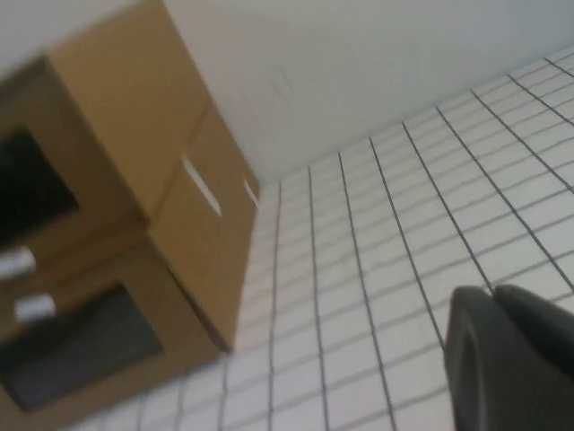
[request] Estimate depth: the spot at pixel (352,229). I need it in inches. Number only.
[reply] 23.3
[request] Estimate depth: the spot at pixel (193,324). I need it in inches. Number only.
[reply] 19.8
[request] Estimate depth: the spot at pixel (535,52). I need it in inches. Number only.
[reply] 28.5
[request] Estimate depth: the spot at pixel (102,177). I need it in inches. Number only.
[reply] 17.7
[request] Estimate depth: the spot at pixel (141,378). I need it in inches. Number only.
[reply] 21.3
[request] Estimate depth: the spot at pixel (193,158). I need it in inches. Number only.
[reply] 23.9
